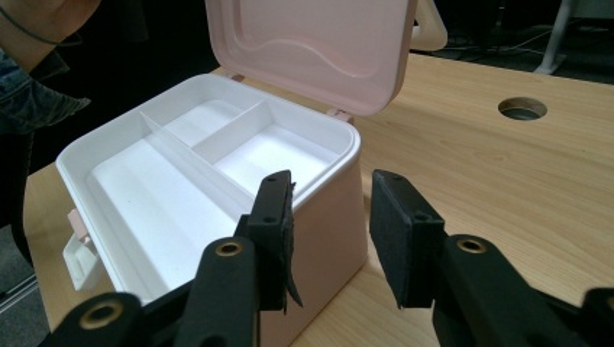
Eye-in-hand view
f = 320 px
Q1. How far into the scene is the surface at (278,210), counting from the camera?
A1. 7.8 cm

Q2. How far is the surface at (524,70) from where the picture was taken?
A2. 151.8 cm

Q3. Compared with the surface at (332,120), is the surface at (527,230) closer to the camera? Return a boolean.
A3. False

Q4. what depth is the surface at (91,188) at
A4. 25.8 cm

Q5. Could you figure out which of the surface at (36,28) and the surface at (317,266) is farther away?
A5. The surface at (36,28)

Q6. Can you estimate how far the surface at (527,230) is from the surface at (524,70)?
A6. 162.3 cm

